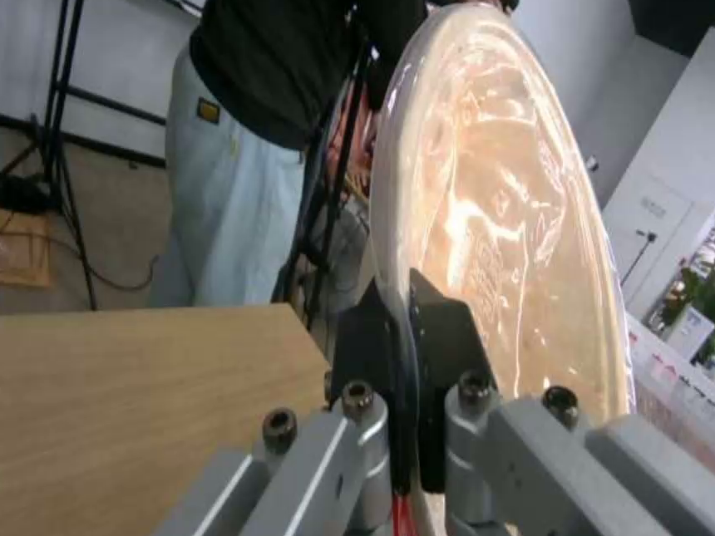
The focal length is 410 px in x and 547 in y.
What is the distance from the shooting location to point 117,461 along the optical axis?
38.3 centimetres

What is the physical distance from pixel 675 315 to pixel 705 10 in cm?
222.5

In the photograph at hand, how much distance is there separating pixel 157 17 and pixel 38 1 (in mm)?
525

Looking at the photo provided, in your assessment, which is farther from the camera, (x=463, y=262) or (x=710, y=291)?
(x=710, y=291)

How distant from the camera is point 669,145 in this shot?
383.5 cm

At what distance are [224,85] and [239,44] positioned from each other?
0.217 feet

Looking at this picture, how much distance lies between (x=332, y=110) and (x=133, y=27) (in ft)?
5.735

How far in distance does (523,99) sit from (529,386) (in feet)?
0.342

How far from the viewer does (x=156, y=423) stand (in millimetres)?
431

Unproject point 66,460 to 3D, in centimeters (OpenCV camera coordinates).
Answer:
(-26.1, 13.0, 36.2)

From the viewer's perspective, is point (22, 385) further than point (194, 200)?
No

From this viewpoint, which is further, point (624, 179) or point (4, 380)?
point (624, 179)

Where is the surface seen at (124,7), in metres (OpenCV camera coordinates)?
(-1.209, -1.016, 2.088)

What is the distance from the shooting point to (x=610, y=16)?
402.1 cm

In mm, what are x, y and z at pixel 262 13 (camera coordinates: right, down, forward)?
(-179, -358, 758)

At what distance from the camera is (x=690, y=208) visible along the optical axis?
372.6cm

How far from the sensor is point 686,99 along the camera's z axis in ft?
12.407

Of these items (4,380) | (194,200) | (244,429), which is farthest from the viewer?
(194,200)

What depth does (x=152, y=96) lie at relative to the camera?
2362 mm

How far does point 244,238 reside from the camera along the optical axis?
2.851 feet

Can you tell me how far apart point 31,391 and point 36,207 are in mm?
1700

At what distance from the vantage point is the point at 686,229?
147.08 inches

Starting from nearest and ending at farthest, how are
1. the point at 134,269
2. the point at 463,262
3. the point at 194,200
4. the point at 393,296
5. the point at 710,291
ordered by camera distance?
the point at 393,296 → the point at 463,262 → the point at 194,200 → the point at 134,269 → the point at 710,291
